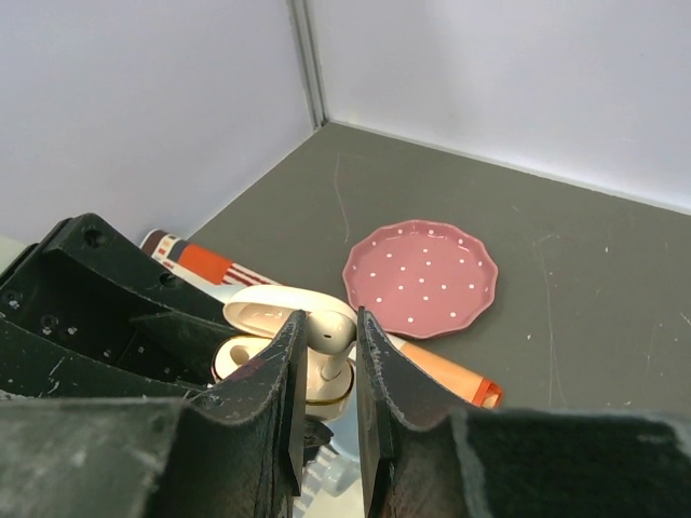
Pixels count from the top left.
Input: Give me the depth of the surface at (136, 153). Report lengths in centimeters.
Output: The depth is 62.1 centimeters.
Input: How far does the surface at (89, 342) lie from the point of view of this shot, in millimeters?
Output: The depth is 166 millimeters.
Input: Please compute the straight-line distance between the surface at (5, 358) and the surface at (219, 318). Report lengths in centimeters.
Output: It's about 6.9 centimeters.
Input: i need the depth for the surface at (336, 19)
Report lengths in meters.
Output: The camera is 0.750 meters from the surface at (336, 19).
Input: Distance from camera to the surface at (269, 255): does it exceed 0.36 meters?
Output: yes
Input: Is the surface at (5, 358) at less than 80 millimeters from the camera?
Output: no
